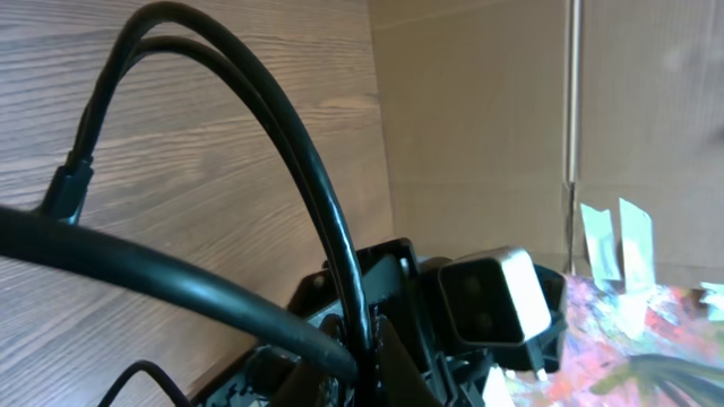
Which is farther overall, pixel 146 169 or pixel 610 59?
pixel 610 59

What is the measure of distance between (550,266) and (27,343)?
0.929m

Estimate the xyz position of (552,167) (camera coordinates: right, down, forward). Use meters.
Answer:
(0.409, -0.078, 0.790)

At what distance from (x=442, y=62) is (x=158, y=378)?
0.781 meters

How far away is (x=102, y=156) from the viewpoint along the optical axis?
0.411 meters

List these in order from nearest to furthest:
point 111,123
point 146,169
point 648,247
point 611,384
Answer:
point 111,123, point 146,169, point 648,247, point 611,384

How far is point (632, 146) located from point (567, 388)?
658 mm

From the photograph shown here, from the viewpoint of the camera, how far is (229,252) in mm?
565

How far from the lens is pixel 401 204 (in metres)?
1.007

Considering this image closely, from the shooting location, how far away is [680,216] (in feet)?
2.323

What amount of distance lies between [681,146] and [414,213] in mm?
570

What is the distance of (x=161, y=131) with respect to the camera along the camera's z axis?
0.467m

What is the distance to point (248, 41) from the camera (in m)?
0.575

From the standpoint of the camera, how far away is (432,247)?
3.312 feet

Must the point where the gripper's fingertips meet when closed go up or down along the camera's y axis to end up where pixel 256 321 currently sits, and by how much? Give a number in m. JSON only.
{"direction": "up", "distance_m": 0.016}

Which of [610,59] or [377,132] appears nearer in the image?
[610,59]

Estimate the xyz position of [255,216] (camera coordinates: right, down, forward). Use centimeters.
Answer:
(-17.8, 2.0, 60.5)

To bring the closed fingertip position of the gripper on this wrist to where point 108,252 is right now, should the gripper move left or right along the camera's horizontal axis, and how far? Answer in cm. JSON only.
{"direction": "left", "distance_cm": 2.8}

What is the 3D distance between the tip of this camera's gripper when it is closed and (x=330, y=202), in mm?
38

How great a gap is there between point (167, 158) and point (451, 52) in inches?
24.25

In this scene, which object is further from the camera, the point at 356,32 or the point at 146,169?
the point at 356,32

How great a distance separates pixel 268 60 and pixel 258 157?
0.541 feet

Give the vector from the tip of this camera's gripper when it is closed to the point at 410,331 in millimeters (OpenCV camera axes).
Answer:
(27, 36, 106)

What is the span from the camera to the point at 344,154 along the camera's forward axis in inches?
32.03

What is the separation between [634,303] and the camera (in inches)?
31.93

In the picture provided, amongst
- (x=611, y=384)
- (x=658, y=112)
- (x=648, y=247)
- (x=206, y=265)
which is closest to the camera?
(x=206, y=265)

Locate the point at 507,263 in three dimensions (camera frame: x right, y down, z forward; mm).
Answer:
(68, 28, 172)
